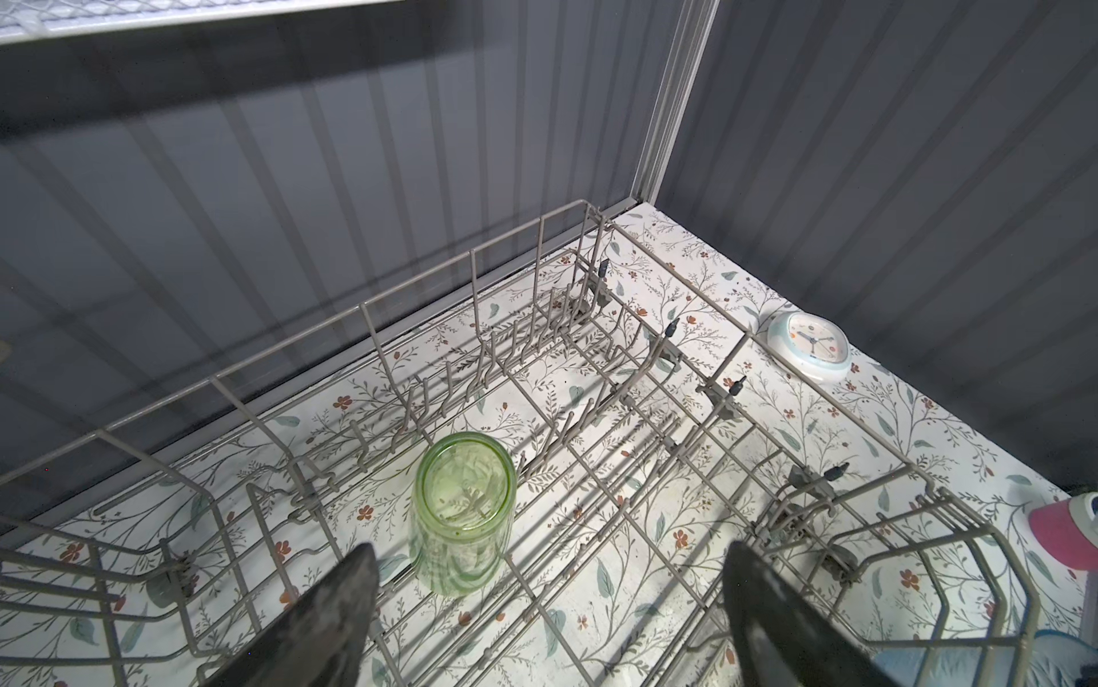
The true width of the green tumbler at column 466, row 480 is 5.6 cm.
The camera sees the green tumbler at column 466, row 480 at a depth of 22.9 cm.
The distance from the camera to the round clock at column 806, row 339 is 53.2 cm.
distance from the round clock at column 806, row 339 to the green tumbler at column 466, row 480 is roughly 51.2 cm
